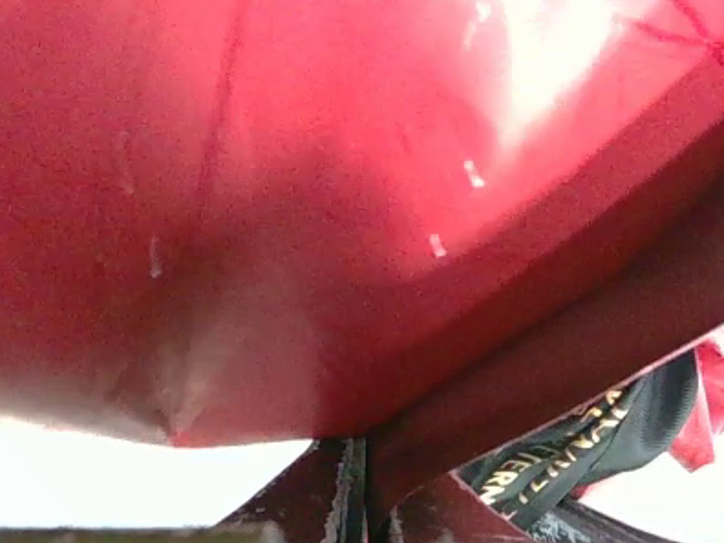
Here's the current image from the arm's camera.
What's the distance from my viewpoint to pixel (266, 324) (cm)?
about 11 centimeters

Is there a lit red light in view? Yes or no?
no

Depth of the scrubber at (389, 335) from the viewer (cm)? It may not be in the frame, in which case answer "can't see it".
can't see it

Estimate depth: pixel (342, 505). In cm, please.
about 9 centimeters

